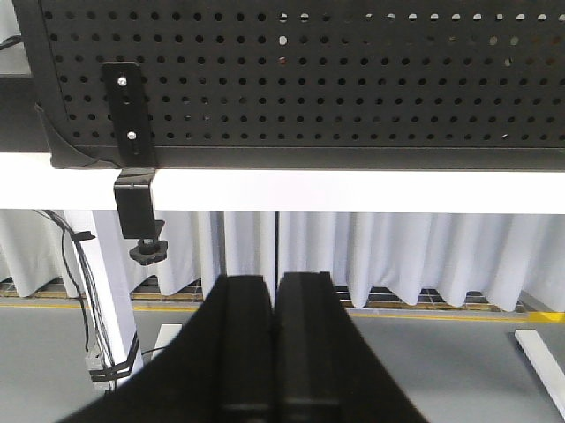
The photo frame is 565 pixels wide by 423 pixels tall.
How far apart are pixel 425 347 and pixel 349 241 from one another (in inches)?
14.95

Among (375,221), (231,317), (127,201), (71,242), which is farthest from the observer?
(375,221)

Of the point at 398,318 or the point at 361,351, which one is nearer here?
the point at 361,351

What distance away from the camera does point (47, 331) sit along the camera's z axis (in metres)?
1.31

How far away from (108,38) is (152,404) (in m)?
0.33

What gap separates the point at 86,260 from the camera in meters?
0.74

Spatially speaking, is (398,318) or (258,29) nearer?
(258,29)

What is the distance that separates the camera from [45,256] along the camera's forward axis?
1399mm

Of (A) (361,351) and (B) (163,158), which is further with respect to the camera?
(B) (163,158)

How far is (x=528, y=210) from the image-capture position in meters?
0.38

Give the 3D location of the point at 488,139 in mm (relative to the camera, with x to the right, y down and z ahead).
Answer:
(184, -46, 373)

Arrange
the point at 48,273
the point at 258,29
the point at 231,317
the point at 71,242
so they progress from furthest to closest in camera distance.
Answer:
the point at 48,273, the point at 71,242, the point at 258,29, the point at 231,317

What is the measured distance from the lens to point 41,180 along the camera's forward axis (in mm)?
387

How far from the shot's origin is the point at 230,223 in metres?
1.25

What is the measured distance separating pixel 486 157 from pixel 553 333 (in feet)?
4.15

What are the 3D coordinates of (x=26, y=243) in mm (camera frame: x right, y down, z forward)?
(-757, 155, 1351)

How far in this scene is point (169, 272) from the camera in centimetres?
138.2

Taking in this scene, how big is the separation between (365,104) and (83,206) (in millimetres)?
257

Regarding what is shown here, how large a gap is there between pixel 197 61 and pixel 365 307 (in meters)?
1.20

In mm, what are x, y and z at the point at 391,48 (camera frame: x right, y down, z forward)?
(91, -111, 335)

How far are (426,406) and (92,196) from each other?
3.506 ft

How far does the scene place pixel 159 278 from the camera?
1393 mm

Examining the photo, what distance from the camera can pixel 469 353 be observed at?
126.8 centimetres
